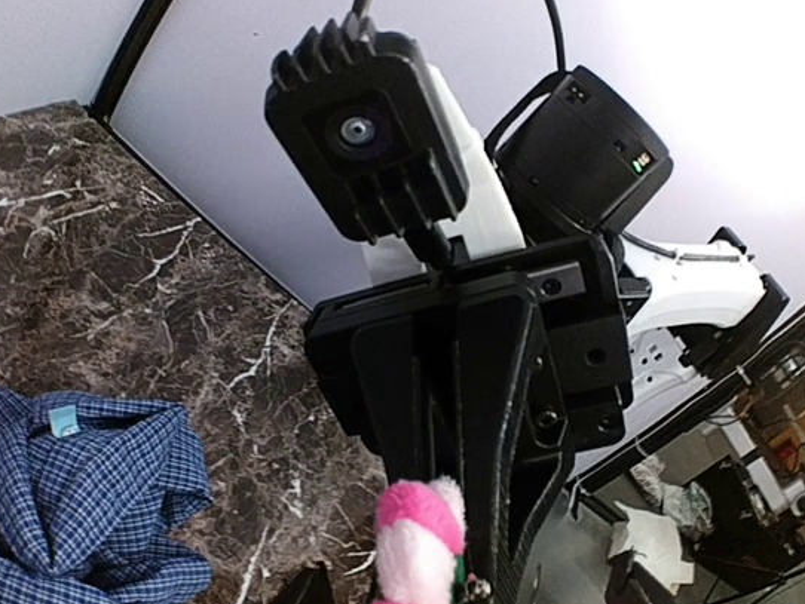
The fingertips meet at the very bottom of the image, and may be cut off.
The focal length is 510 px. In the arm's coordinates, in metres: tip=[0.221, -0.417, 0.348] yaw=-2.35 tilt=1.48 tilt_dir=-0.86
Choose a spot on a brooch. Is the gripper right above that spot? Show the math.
Brooch: pixel (412, 567)
Where the gripper would land: (460, 597)
Error right in the picture ≈ -0.023 m
Error up in the picture ≈ -0.010 m (measured parallel to the ground, though from here the point appears above the landing spot)
Picture right, in the arm's axes = (cos(yaw), sin(yaw)) = (cos(-2.35), sin(-2.35)) = (-0.703, -0.711)
Picture up, in the arm's axes = (-sin(yaw), cos(yaw)) = (0.711, -0.703)
Move = error right × picture right + error up × picture up = -0.023 × (-0.703, -0.711) + (-0.010) × (0.711, -0.703) = (0.009, 0.023) m
Goal = tip + move = (0.221, -0.417) + (0.009, 0.023) = (0.230, -0.394) m
Distance to move = √(0.009² + 0.023²) = 0.025 m
Lined up (within 0.02 m)? 0.025 ≥ 0.02, so no
